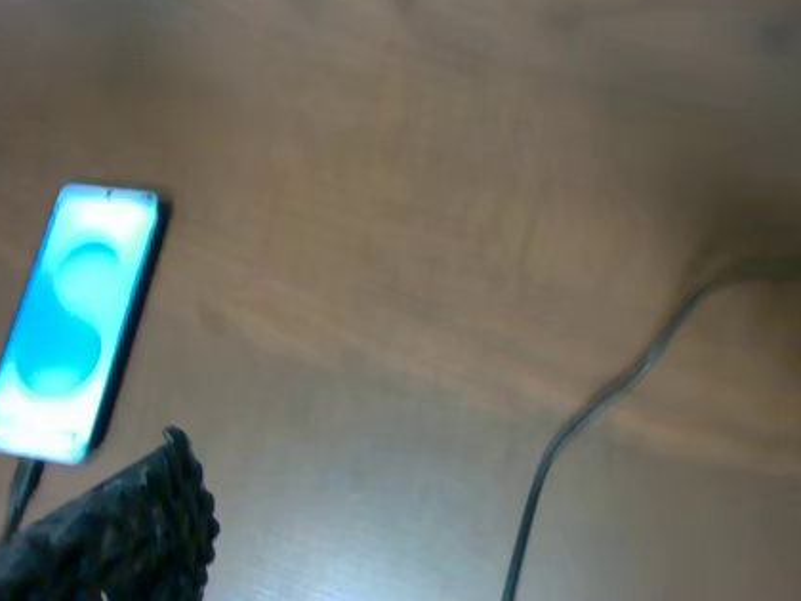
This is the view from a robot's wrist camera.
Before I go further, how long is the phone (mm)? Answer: 161 mm
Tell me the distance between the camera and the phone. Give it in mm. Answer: 353 mm
